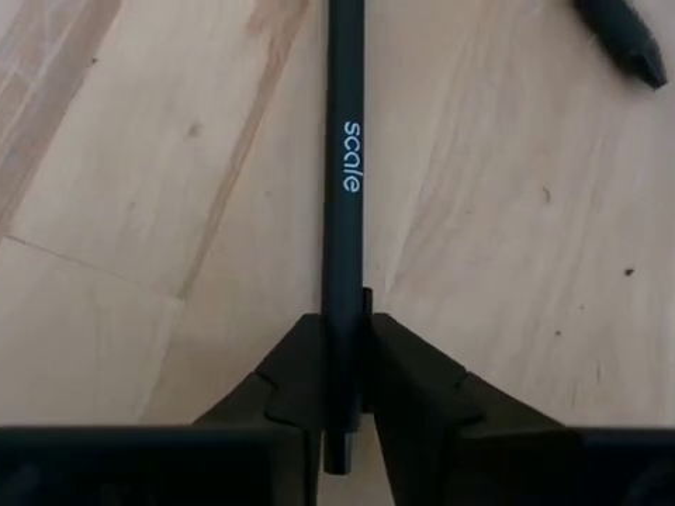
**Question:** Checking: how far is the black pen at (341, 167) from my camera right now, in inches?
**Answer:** The depth is 4.1 in.

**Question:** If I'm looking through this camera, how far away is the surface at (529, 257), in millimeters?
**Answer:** About 116 mm.

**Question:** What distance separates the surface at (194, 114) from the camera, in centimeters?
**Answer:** Its depth is about 10.5 cm.

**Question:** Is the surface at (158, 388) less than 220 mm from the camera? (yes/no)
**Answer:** Yes.

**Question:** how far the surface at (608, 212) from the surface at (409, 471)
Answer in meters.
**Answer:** I'd say 0.087 m.

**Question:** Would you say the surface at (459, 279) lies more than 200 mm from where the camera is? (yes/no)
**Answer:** No.

